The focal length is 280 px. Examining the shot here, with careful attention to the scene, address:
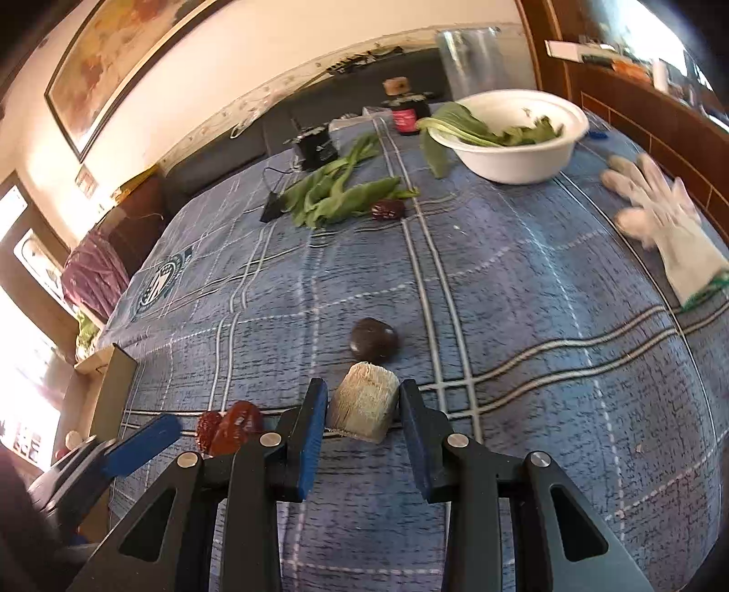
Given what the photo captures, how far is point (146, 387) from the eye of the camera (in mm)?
216

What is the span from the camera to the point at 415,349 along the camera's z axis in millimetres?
145

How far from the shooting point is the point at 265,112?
0.976m

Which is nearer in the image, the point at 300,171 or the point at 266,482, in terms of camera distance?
the point at 266,482

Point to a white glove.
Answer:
(665,227)

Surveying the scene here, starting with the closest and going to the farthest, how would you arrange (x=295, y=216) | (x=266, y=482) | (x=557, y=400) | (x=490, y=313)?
(x=266, y=482) → (x=557, y=400) → (x=490, y=313) → (x=295, y=216)

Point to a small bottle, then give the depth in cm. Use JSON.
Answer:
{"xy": [405, 109], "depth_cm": 31.1}

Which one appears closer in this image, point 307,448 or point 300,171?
point 307,448

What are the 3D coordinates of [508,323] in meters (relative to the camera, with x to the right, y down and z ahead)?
(0.076, 0.005, 0.129)

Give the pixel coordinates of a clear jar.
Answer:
(469, 59)

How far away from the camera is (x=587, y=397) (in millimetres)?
91

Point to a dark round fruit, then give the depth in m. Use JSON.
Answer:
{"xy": [374, 339], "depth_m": 0.143}

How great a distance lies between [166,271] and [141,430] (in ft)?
1.156

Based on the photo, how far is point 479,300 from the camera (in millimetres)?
147

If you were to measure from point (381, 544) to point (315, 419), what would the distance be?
0.068 meters

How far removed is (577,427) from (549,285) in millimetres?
78

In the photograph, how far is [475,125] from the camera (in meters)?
0.212

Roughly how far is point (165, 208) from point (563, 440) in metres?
1.956

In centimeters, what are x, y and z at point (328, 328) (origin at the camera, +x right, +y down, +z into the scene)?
(-2.0, 0.8, 17.5)

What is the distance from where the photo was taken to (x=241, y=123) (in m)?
1.013

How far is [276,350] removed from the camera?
179 mm
